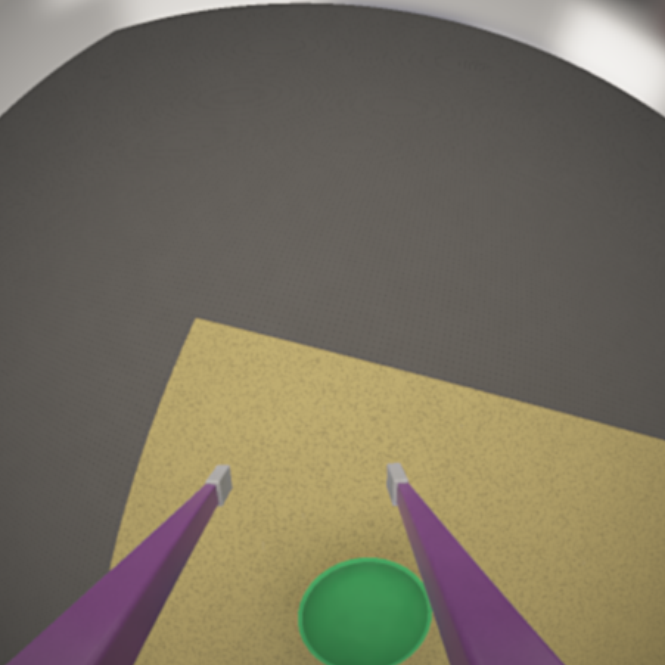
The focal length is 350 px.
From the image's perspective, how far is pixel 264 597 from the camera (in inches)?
7.82

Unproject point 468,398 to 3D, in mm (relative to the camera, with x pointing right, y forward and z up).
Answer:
(109, 266, -52)

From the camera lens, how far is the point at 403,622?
18.3 cm

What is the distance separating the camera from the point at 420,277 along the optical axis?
1061mm

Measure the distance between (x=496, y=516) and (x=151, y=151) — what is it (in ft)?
6.062

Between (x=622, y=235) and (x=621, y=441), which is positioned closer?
(x=621, y=441)

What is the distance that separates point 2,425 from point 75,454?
0.408 metres

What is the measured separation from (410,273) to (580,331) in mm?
621

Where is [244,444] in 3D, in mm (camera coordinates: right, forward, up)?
(-66, 249, -83)

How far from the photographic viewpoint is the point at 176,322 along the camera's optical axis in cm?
99.0

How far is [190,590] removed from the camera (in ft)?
0.648

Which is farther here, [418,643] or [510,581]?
[510,581]

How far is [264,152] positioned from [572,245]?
4.296ft

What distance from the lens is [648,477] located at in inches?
8.97

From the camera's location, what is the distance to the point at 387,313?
100.4cm

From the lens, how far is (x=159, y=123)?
1.523m

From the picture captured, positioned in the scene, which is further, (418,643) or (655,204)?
(655,204)

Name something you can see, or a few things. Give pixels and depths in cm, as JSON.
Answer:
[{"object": "bowl", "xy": [364, 615], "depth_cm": 19.0}]
